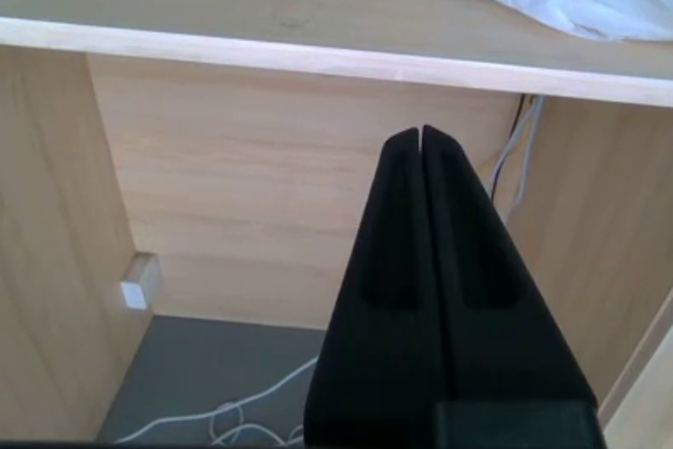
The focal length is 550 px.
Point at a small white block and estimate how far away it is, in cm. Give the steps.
Pixel: (143, 282)
Opposite edges: (130, 310), (150, 254)
Apparent size = sqrt((150 - 130)**2 + (310 - 254)**2) = 59 px
Physical size ~ 12.2 cm
Distance = focal length * physical size / apparent size = 550 * 12.2 / 59 = 113.7 cm
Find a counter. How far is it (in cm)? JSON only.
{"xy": [178, 4], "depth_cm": 38.4}
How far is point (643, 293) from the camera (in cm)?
51.9
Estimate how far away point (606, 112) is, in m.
0.628
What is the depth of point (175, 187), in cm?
104.6
